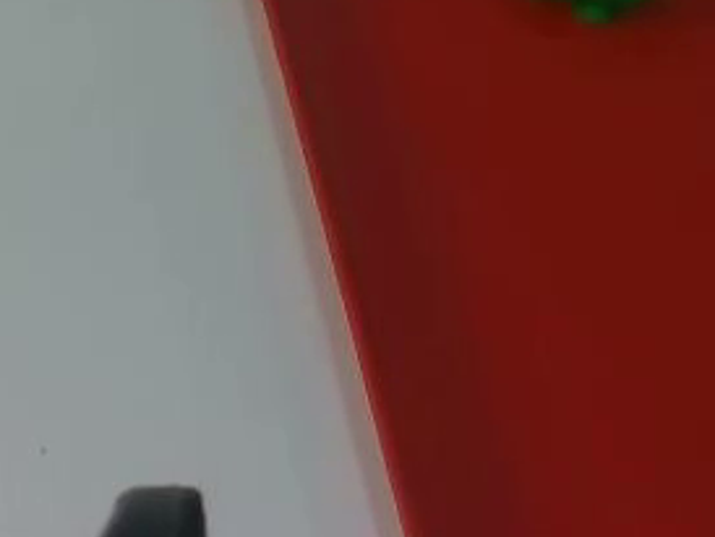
Depth reading at the spot at (x=551, y=303)? Tell me briefly.

That's 0.472 metres.

Camera distance of the spot at (x=301, y=58)? Tell me briefly.

That's 0.524 metres.

Find the depth of the spot at (x=627, y=113). Tell me briefly.

Estimated at 0.516 metres.

Depth ordering question: the spot at (x=591, y=449) in front of the spot at (x=204, y=110) relative to the camera? Return a boolean.

True

Depth to the spot at (x=199, y=361), please. Tell me briefly.

Looks like 0.460 metres.

In three-dimensional space, how far apart are the spot at (x=551, y=303) and the spot at (x=301, y=58)? Tell me briefly.

It's about 0.120 metres.

Depth to the spot at (x=181, y=147), please. Tell me briefly.

About 0.506 metres from the camera.

